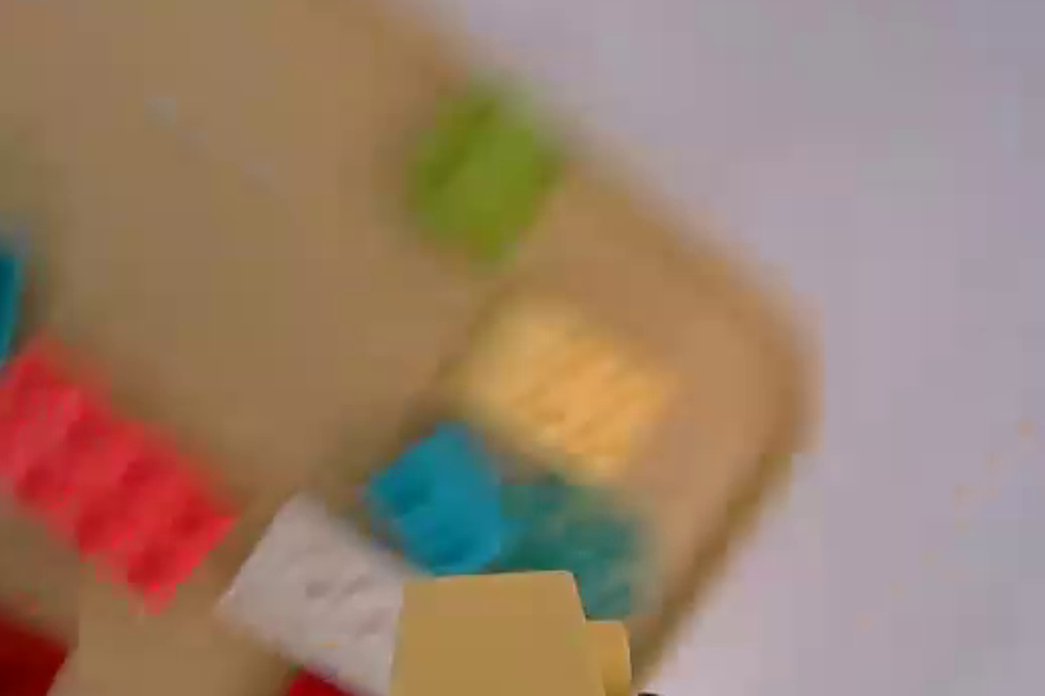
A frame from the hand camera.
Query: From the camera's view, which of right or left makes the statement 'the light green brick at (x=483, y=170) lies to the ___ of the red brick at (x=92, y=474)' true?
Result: Right
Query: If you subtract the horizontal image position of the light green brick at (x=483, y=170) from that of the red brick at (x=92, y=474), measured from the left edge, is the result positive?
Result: No
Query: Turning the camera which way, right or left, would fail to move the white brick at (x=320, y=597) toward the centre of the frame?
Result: Right
